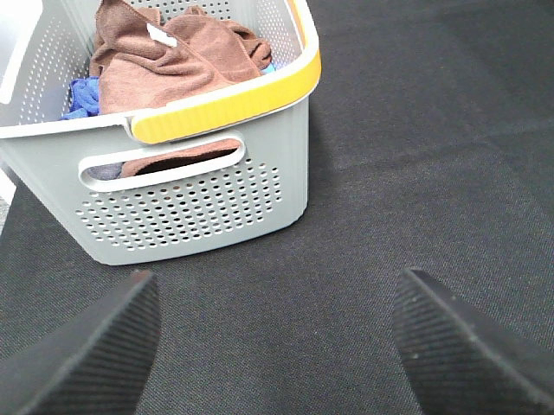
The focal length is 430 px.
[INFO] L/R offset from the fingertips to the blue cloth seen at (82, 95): Left 21.0 centimeters.
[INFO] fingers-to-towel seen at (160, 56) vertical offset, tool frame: Up 4.0 centimeters.
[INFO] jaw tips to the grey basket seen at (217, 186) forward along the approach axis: 23.2 centimeters.
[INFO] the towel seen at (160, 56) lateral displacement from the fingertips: Left 12.4 centimeters.
